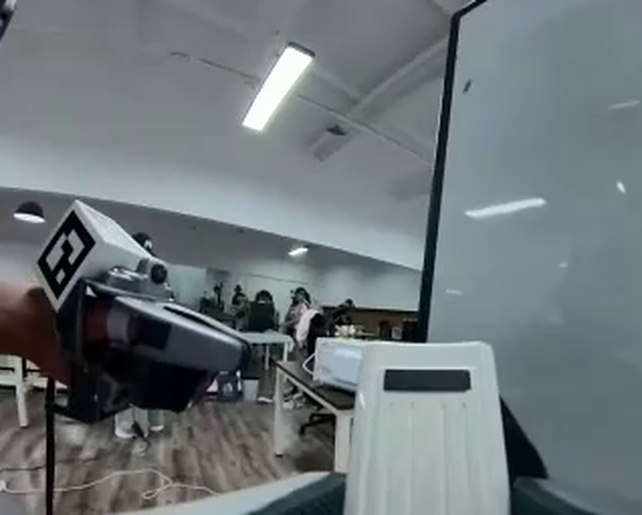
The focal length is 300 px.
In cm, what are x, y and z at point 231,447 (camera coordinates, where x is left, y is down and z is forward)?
(95.2, 170.3, 263.5)

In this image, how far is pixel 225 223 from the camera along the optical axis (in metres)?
4.525

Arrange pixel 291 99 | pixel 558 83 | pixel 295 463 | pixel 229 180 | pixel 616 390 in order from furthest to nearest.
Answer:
1. pixel 229 180
2. pixel 291 99
3. pixel 295 463
4. pixel 558 83
5. pixel 616 390

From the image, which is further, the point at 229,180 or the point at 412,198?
the point at 412,198

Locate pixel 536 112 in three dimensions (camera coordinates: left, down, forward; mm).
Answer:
(-244, -196, 309)

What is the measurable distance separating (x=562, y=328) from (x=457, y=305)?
0.461 ft

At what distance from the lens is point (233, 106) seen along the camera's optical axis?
164.50 inches

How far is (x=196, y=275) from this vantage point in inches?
211.68

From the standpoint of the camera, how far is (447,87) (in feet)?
1.556

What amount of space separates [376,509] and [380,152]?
491.7 centimetres

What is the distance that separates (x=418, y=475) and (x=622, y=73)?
421mm

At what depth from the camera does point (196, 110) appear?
13.981 ft

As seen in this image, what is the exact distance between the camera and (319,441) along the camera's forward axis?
9.155ft

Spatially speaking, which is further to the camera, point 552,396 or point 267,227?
point 267,227

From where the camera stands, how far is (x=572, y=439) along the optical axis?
180 millimetres

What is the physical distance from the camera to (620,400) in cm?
15.3

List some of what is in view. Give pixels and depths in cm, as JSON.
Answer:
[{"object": "eraser", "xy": [422, 501], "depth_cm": 6.8}]

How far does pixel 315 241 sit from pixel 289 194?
0.790m
